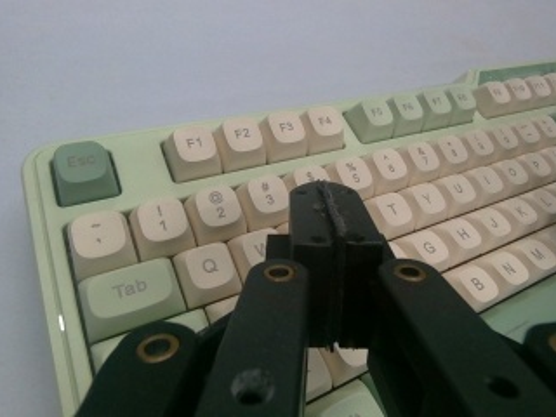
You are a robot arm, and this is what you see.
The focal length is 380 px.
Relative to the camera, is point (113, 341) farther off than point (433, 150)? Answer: no
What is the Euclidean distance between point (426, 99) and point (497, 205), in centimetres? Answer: 6.0 cm
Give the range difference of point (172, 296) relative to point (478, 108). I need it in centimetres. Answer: -9.7 cm
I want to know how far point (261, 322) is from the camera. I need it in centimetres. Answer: 6.1 cm
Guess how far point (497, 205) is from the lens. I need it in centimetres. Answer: 16.6 cm
